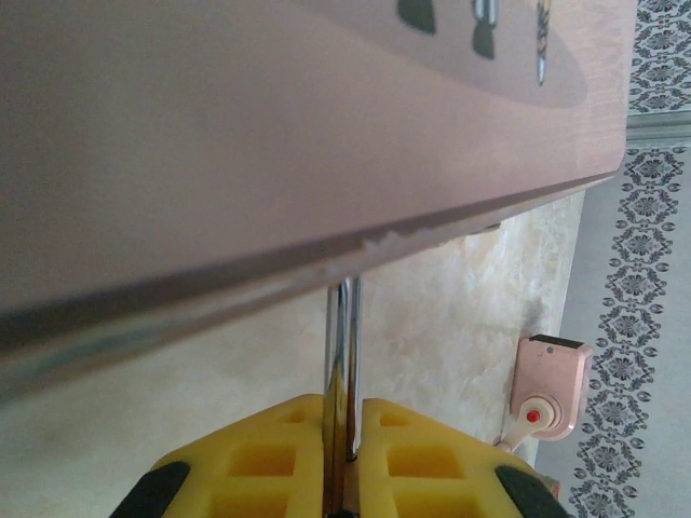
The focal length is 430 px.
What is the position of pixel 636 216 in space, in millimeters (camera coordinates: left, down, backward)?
(-439, -68, -618)

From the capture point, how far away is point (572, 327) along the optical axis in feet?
2.030

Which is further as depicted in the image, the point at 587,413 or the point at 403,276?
the point at 587,413

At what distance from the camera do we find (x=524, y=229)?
37.1 centimetres

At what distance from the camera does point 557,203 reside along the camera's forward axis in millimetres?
466

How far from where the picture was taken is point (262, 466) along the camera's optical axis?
7.2 centimetres

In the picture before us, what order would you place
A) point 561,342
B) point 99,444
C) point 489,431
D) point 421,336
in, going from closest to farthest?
point 99,444, point 421,336, point 489,431, point 561,342

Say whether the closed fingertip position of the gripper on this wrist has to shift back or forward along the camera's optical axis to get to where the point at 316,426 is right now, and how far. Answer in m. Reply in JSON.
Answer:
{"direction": "back", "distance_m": 0.018}

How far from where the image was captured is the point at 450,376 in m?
0.275

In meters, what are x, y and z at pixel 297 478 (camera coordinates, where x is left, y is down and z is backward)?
(0.006, 0.031, -0.060)

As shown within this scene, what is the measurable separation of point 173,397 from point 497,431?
338 millimetres

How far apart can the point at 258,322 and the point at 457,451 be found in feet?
0.278

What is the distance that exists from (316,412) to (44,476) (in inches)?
2.56

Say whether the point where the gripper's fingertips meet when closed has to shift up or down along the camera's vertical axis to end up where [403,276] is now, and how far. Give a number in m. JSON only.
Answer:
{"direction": "up", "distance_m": 0.027}

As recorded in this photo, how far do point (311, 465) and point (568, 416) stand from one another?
37.8cm

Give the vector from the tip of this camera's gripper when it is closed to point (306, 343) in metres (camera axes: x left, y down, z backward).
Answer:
(0.013, -0.004, -0.065)

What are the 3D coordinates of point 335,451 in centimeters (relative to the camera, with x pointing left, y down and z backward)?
(0.1, 3.3, -7.4)

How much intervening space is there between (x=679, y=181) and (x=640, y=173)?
1.94 inches

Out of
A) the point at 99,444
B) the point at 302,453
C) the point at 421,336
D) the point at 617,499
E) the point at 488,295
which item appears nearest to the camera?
the point at 302,453

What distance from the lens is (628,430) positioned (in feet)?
1.790

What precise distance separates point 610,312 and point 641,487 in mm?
222

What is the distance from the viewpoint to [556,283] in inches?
19.96

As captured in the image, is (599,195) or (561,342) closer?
(561,342)

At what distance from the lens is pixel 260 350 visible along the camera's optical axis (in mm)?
141

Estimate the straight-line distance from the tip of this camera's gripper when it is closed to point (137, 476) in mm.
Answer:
61

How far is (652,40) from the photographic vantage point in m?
0.505

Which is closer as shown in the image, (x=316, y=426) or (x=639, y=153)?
(x=316, y=426)
